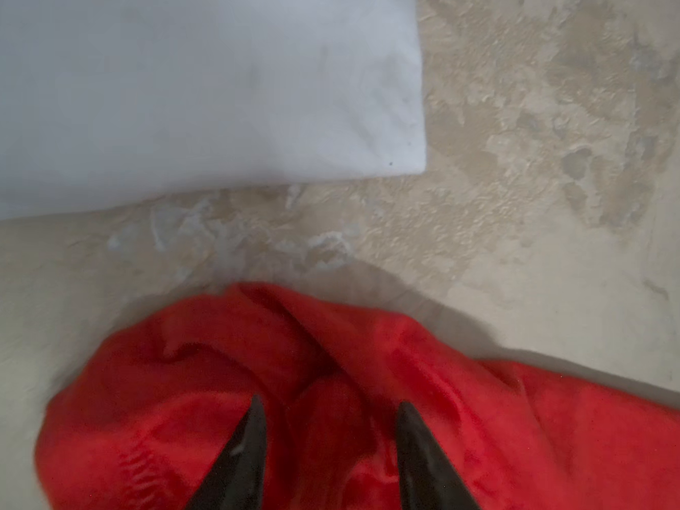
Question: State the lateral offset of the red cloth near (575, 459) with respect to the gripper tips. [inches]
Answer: 3.7 in to the right.

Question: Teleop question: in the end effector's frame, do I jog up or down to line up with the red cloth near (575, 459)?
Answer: Down.

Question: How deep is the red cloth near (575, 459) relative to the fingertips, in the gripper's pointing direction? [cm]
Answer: 1.6 cm.

